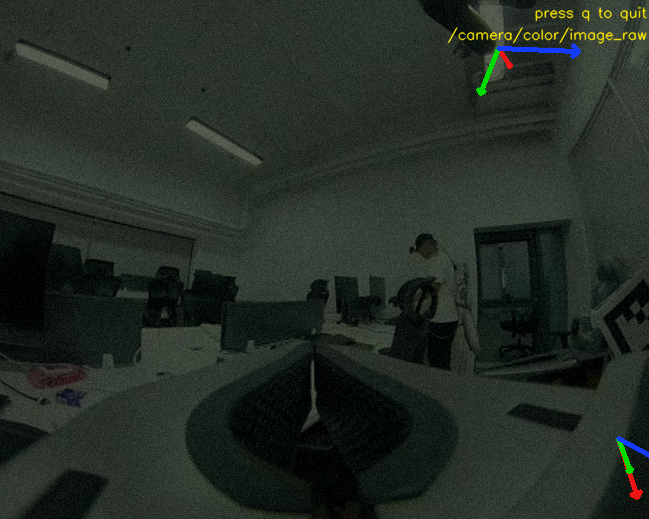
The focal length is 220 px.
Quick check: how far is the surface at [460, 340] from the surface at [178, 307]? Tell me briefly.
Somewhere around 365 cm.
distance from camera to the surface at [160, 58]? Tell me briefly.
154 cm or so.
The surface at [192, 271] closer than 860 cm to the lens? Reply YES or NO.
YES
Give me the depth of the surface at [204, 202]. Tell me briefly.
I'd say 343 cm.
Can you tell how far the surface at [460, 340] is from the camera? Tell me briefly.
The camera is 213 cm from the surface at [460, 340].
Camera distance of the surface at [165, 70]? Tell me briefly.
The depth is 170 cm.
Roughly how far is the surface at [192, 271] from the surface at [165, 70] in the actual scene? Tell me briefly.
Around 324 cm, point to point.
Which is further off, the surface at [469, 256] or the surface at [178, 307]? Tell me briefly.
The surface at [178, 307] is the farther one.
